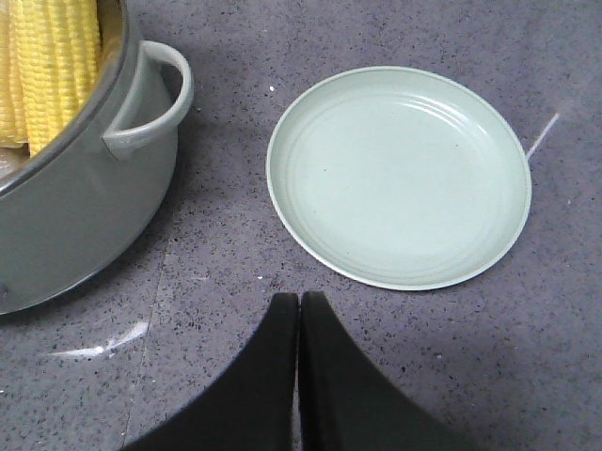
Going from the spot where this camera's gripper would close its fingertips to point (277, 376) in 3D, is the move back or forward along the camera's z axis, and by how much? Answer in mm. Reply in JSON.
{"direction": "back", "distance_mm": 41}

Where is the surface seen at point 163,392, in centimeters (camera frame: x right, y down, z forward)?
(-9.1, 11.7, 30.1)

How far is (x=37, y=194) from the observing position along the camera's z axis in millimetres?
231

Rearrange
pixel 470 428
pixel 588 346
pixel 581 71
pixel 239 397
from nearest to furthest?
1. pixel 239 397
2. pixel 470 428
3. pixel 588 346
4. pixel 581 71

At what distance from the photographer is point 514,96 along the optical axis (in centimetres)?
41.9

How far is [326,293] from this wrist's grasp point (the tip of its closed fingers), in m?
0.212

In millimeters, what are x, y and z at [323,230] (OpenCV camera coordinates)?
(13, 16, 344)

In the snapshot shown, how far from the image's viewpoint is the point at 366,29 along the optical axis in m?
0.457

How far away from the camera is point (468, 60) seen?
1.438 feet

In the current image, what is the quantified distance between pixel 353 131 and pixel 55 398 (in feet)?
0.936

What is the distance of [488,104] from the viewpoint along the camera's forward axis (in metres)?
0.377

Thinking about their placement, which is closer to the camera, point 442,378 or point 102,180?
point 102,180

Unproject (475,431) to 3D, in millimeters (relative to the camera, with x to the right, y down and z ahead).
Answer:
(105, 138, 293)

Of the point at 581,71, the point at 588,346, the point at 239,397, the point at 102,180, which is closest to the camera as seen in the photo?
the point at 239,397

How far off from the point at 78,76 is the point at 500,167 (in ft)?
0.968

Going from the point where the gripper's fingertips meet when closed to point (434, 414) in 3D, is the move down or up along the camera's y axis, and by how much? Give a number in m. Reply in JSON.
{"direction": "down", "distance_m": 0.099}

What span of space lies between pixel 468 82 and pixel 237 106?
0.683 feet

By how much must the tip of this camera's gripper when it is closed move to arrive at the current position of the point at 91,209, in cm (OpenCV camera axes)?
(-12.2, -3.0, 14.6)

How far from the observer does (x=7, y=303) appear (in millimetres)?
274

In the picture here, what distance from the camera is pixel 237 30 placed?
0.455 m

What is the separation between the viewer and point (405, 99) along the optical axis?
1.293 ft

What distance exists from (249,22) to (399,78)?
0.166 m

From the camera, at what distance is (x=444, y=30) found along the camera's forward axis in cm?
45.7

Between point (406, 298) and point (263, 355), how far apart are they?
259 millimetres

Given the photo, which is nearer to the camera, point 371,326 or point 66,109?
point 66,109

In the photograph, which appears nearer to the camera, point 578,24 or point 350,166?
point 350,166

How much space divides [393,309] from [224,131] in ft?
0.663
